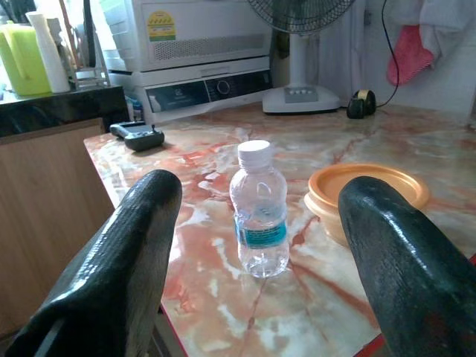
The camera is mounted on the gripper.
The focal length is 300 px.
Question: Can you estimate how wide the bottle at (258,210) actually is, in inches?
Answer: 1.9 inches.

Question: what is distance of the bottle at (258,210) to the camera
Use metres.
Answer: 0.272 metres.

